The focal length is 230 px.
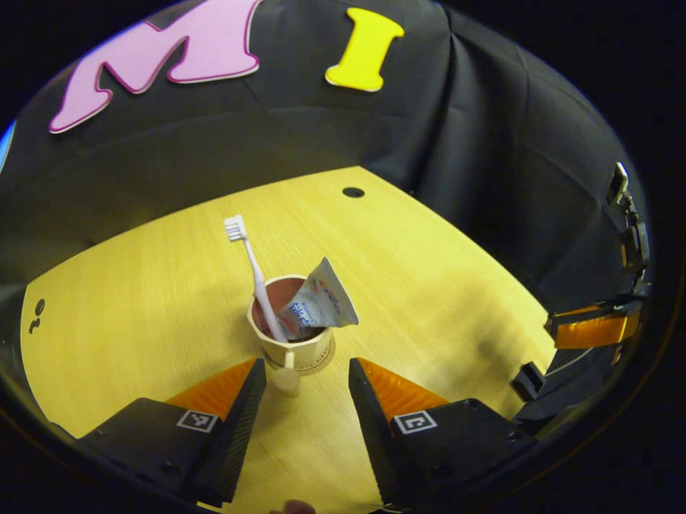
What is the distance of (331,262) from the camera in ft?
1.193

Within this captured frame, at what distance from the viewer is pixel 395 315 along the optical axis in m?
0.310

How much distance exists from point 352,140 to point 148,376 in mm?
691

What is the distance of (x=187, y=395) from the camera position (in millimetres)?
72

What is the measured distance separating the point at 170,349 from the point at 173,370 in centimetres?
3.5

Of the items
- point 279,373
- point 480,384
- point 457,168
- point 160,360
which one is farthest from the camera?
point 457,168

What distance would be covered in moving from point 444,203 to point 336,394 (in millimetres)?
790

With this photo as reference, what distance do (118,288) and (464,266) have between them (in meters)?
0.638

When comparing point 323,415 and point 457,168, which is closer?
point 323,415

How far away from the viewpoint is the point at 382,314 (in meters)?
0.309

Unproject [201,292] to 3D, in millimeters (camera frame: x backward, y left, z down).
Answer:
(-286, 206, 59)

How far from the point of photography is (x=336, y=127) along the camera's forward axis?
466 mm

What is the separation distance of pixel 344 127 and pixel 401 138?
233mm

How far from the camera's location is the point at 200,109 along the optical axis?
10.13 inches

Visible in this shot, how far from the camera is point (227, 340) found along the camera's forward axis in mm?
244

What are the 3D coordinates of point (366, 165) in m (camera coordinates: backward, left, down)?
(-0.643, -0.080, -0.312)

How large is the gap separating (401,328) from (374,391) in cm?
21.1

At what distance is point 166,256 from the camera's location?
1.041ft

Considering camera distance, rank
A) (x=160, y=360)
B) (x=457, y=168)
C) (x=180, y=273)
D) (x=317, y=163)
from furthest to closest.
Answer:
(x=457, y=168), (x=317, y=163), (x=180, y=273), (x=160, y=360)

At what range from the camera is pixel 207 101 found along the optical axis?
0.824 feet

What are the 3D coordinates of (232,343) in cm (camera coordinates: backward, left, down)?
(-24.2, 13.4, 12.3)

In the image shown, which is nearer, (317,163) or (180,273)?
(180,273)

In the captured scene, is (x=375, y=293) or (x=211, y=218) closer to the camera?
(x=375, y=293)
